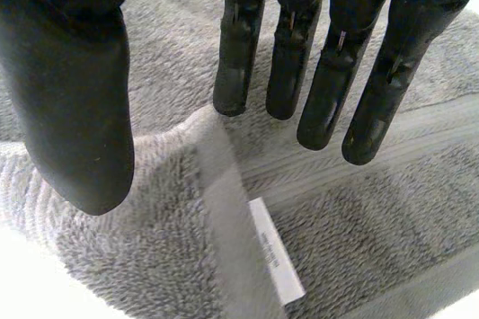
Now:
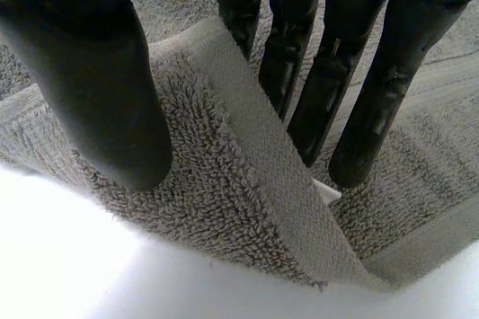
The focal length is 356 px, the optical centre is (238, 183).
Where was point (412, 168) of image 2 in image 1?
[358, 239]
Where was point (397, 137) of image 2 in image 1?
[347, 203]
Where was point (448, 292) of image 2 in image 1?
out of view
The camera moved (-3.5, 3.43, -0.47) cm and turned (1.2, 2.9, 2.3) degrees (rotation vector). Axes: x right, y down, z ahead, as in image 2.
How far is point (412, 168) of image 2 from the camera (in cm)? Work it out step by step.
Same point in image 1: (358, 239)
Lens distortion: small
Corrected for the turn = (358, 239) rotated by (-1.2, -2.9, -2.3) degrees = (341, 241)
Parallax in y = 241 - 168 = 73 px
Pixels from centre = 241 - 183 = 58 px
Depth = (focal length · move down - pixels from centre · move ahead) / parallax = (356 · 3.43 - 58 · (-0.47)) / 73 = (1221.08 - (-27.26)) / 73 = 1248.34 / 73 = 17.1 cm
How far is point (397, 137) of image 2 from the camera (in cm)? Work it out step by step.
Same point in image 1: (347, 203)
Lens distortion: small
Corrected for the turn = (347, 203) rotated by (-1.2, -2.9, -2.3) degrees = (329, 206)
Parallax in y = 206 - 137 = 69 px
Pixels from centre = 206 - 183 = 23 px
Depth = (focal length · move down - pixels from centre · move ahead) / parallax = (356 · 3.43 - 23 · (-0.47)) / 69 = (1221.08 - (-10.81)) / 69 = 1231.89 / 69 = 17.9 cm
